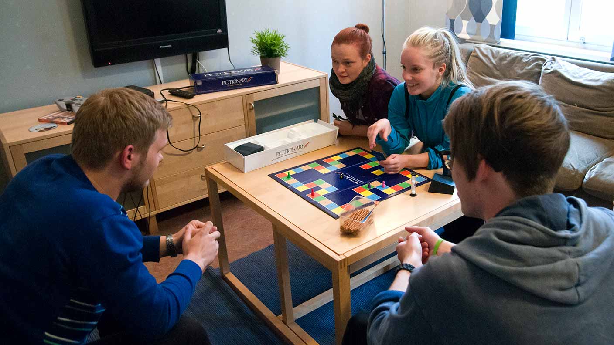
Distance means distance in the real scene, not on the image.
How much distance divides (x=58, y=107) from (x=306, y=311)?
171 centimetres

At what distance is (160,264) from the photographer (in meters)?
2.62

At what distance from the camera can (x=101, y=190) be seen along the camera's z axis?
4.39 ft

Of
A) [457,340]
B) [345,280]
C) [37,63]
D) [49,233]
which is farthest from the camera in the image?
[37,63]

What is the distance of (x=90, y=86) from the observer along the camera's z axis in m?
2.95

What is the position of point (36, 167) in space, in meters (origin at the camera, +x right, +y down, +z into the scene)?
(-0.68, -0.01, 1.30)

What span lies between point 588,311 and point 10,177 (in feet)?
8.10

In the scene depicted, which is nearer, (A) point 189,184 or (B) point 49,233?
(B) point 49,233

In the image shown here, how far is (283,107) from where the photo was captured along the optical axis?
3186 mm

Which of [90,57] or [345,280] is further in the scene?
[90,57]

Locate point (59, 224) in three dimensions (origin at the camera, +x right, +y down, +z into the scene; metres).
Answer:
(-0.56, 0.12, 1.17)

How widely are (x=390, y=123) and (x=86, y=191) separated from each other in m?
1.31

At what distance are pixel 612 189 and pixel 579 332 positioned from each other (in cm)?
174

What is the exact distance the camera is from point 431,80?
201 centimetres

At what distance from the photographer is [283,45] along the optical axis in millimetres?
3266

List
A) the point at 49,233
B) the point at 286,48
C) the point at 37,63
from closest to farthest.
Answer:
the point at 49,233
the point at 37,63
the point at 286,48

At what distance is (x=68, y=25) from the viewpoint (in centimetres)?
279

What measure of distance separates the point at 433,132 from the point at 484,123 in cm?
111

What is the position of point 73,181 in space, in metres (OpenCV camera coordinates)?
(-0.56, 0.02, 1.24)

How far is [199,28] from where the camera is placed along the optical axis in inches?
122

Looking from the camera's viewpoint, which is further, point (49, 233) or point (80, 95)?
point (80, 95)

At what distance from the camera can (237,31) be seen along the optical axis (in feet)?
11.0

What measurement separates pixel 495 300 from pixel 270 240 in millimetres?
1958
